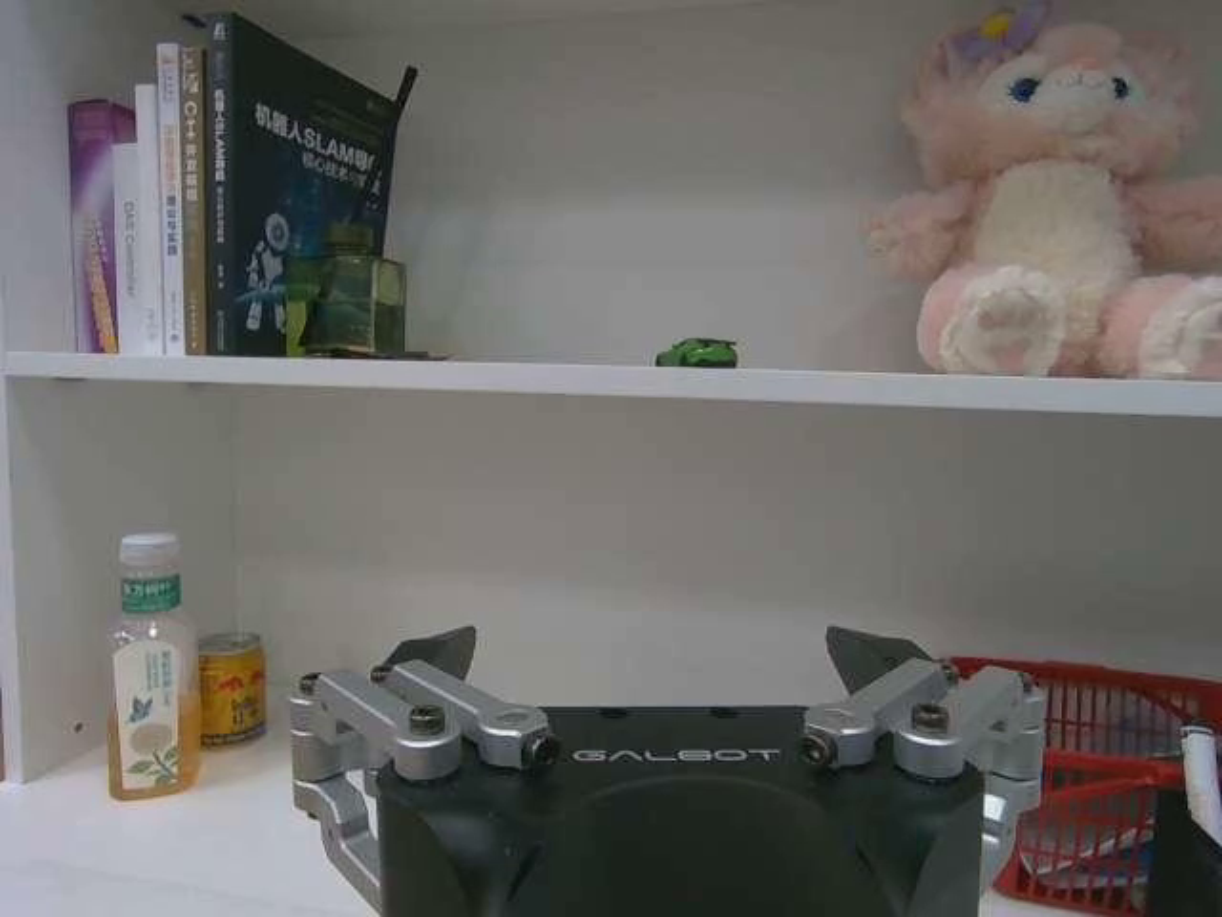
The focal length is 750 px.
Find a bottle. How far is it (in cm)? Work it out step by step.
Position in the image: (155, 667)
Edges: (154, 533), (154, 795)
Apparent size = 795 - 533 = 262 px
Real size ~ 20.6 cm
Depth = focal length * real size / apparent size = 750 * 20.6 / 262 = 59.0 cm
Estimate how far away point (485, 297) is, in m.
0.722
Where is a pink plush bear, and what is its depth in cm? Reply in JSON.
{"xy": [1045, 132], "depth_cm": 49.2}
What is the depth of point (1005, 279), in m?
0.412
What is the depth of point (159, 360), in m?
0.530
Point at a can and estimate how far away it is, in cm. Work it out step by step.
Position in the image: (231, 658)
Edges: (231, 633), (231, 742)
Apparent size = 742 - 633 = 109 px
Real size ~ 9.6 cm
Depth = focal length * real size / apparent size = 750 * 9.6 / 109 = 66.1 cm
